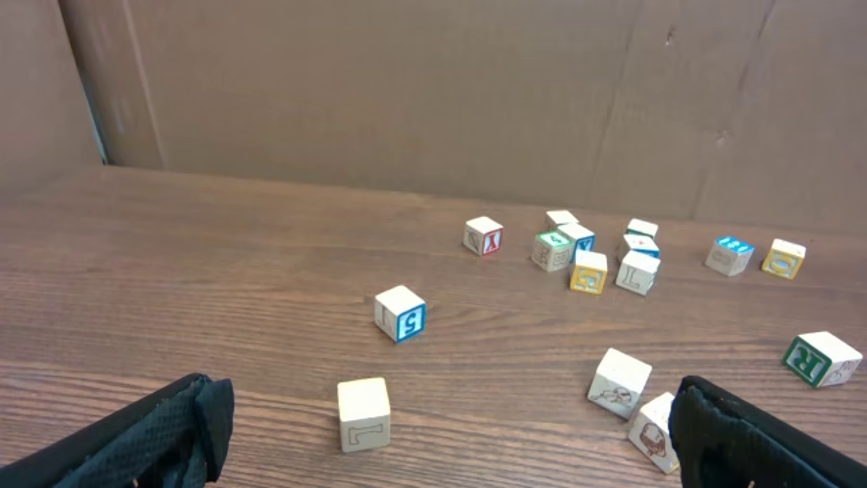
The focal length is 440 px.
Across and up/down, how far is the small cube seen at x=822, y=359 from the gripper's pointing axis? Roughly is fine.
In the end effector's frame, pointing the fingers straight at the small cube seen at x=822, y=359 calls for a shift of 0.30 m to the right and 0.15 m down.

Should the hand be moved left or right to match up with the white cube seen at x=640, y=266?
With the gripper as reference, the white cube seen at x=640, y=266 sits to the right.

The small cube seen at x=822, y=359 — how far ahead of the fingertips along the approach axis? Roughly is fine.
The small cube seen at x=822, y=359 lies ahead of the gripper tips, along the gripper axis, by 0.19 m.

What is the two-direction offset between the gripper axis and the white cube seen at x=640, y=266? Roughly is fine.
To center the white cube seen at x=640, y=266 on the tool axis, the gripper moves 0.20 m to the right and 0.14 m down.

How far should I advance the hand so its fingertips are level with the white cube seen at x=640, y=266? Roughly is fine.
Ignoring sideways offset, the white cube seen at x=640, y=266 is ahead of the fingertips along the gripper's axis by 0.31 m.

